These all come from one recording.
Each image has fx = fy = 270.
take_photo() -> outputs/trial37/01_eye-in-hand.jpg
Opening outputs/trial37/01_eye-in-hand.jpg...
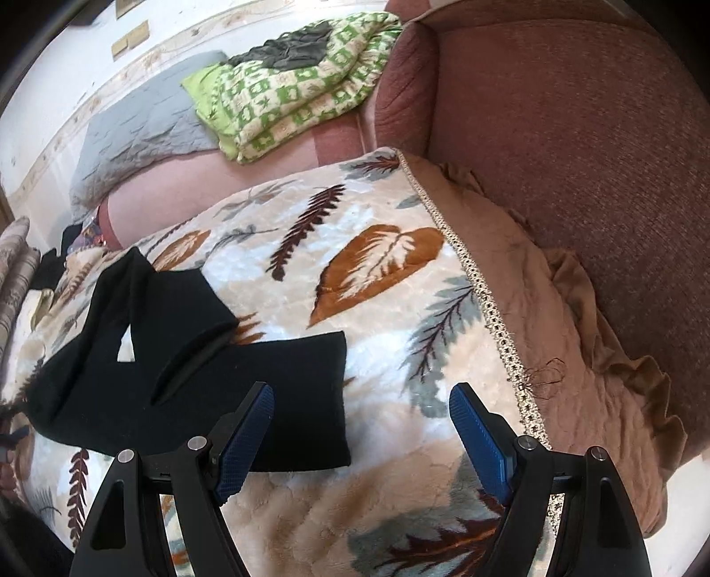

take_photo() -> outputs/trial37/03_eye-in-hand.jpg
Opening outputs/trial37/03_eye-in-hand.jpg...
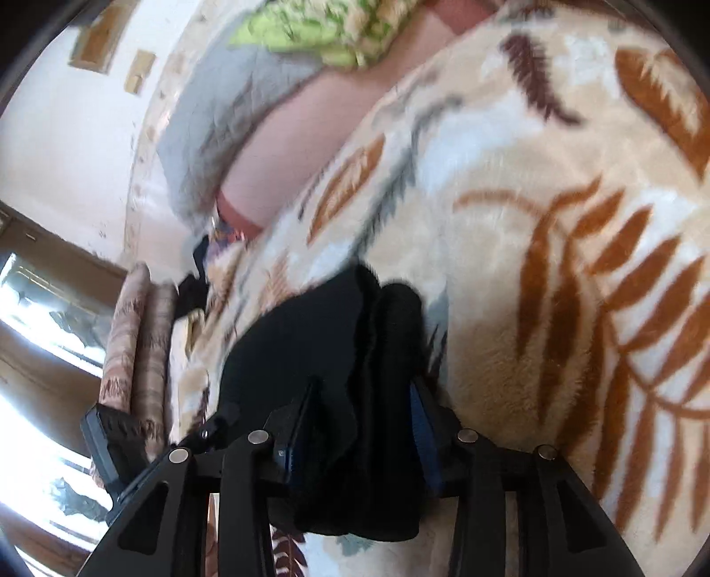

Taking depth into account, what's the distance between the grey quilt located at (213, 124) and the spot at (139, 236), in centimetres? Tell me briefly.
Best guess: 98.7 cm.
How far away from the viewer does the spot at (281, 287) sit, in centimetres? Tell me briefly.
33.7 cm from the camera.
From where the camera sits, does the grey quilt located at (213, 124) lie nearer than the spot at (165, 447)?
yes
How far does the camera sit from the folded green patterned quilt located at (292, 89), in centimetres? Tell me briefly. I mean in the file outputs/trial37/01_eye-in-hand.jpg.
The camera is 37.5 cm from the folded green patterned quilt located at (292, 89).
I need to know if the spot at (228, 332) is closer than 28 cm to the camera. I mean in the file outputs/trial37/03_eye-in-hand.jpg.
no
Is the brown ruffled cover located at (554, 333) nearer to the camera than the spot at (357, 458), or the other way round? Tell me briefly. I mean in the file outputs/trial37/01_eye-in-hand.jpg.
The spot at (357, 458) is nearer the lens.
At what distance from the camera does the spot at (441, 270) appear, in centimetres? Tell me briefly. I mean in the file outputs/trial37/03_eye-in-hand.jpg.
14.1 cm from the camera.
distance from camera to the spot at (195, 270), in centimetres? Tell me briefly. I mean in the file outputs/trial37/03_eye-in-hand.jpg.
The depth is 113.9 cm.
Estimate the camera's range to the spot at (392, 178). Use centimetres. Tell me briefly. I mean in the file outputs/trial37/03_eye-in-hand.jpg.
The spot at (392, 178) sits about 22.9 cm away.
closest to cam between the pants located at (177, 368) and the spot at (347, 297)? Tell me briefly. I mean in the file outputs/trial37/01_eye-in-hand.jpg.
That's the pants located at (177, 368).
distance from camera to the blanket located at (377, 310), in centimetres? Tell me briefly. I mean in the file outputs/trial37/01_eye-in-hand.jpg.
Roughly 23.8 cm from the viewpoint.
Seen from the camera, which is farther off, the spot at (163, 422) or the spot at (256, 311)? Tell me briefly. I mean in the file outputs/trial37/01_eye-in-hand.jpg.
The spot at (256, 311) is more distant.
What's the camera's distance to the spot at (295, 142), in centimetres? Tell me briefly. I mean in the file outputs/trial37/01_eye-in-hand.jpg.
The depth is 49.7 cm.
